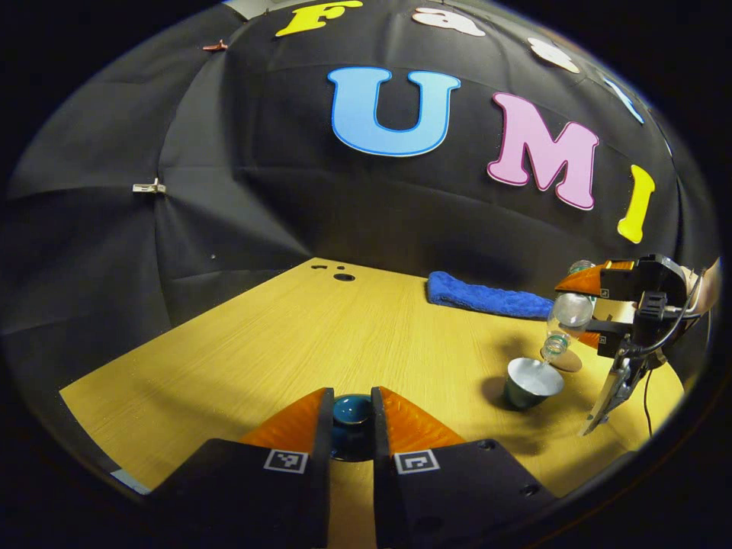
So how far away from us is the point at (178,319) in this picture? The point at (178,319) appears at a camera distance of 51.4cm.
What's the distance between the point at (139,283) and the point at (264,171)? The distance separating the point at (139,283) and the point at (264,171) is roughly 49.8cm.
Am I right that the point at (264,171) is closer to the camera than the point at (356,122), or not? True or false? False.
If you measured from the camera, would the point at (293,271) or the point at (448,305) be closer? Measured from the camera, the closer of the point at (293,271) and the point at (448,305) is the point at (448,305).
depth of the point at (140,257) The point at (140,257) sits 40.1cm from the camera.
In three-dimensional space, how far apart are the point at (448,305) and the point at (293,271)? The distance of the point at (448,305) from the point at (293,271) is about 40.4cm.
